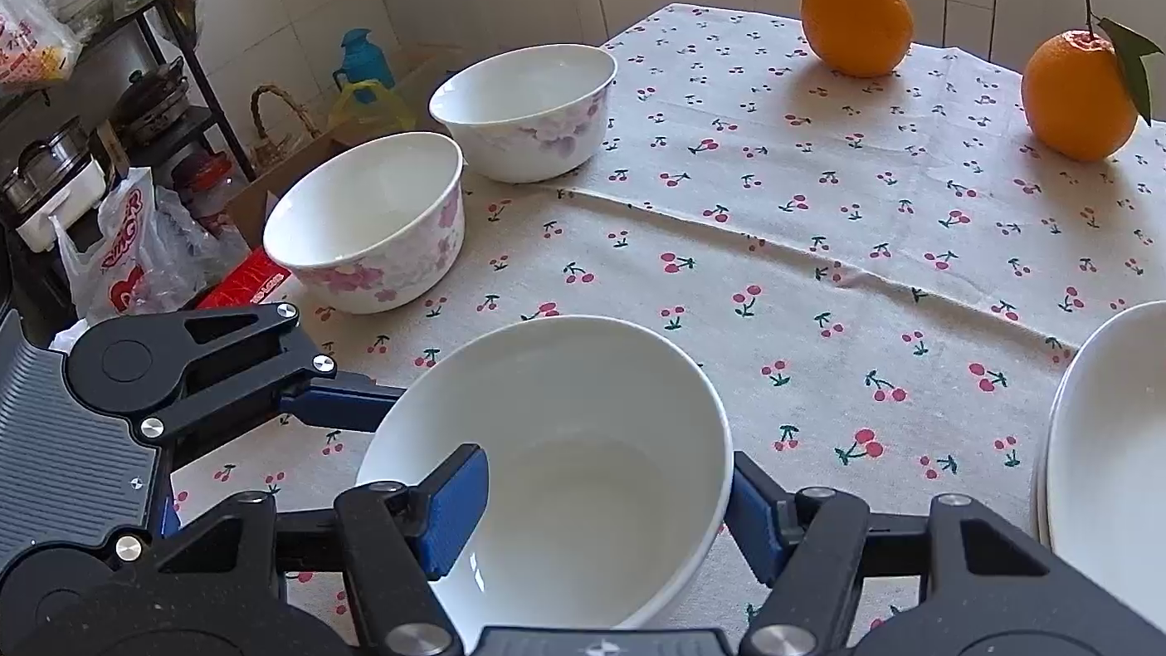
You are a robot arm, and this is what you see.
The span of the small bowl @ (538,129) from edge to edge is 9 cm.
